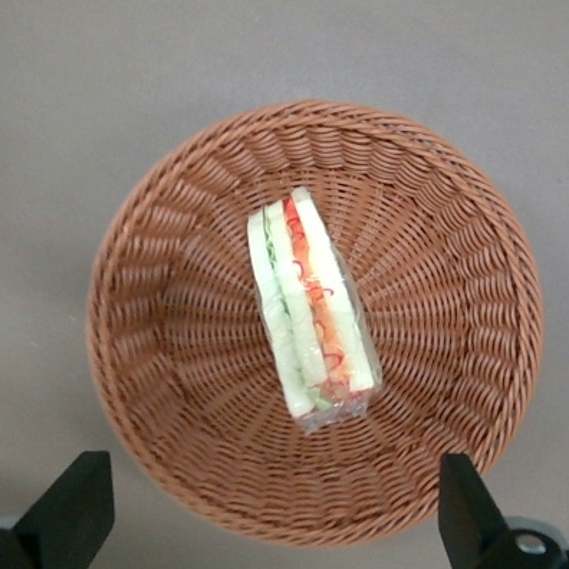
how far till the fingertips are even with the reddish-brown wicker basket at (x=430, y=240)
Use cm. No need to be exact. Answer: The reddish-brown wicker basket at (x=430, y=240) lies ahead of the gripper tips, along the gripper axis, by 24 cm.
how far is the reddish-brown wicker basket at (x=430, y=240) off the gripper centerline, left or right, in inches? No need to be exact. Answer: Measured sideways from the fingers, the position of the reddish-brown wicker basket at (x=430, y=240) is 4 in right.
